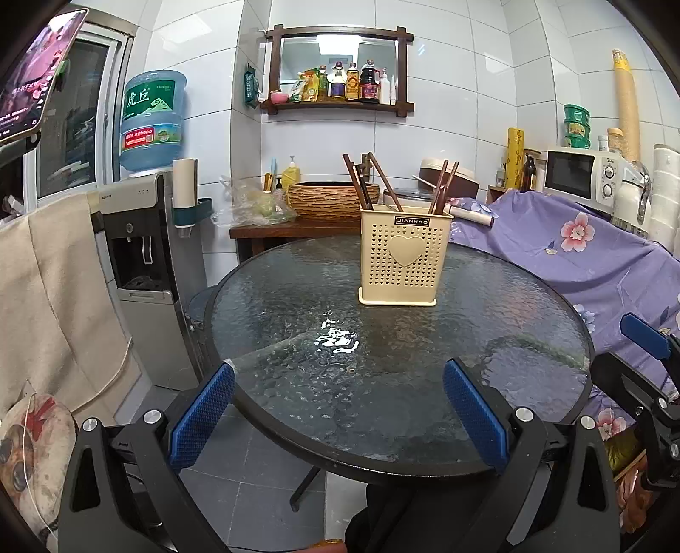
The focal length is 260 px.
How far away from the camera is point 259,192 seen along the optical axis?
3.243 ft

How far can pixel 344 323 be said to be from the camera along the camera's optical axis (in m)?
0.39

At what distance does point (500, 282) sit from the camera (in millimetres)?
533

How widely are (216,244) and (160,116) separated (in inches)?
23.33

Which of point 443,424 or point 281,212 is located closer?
point 443,424

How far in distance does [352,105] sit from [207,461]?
5.475 ft

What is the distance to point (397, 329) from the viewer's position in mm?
372

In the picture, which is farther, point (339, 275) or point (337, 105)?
point (337, 105)

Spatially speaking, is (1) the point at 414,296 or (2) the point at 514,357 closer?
(2) the point at 514,357

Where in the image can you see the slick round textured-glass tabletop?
(298,298)

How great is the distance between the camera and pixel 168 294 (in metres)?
0.79

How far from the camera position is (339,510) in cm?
60.1

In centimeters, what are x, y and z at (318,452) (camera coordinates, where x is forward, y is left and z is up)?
(19.3, 1.8, -14.4)

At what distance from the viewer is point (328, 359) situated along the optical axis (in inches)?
12.36

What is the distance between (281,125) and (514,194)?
1.24 m

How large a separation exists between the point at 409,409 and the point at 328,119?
134.4 cm

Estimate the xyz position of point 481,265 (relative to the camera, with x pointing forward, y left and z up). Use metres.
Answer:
(0.631, -0.384, 0.057)

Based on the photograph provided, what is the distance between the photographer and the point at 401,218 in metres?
0.37
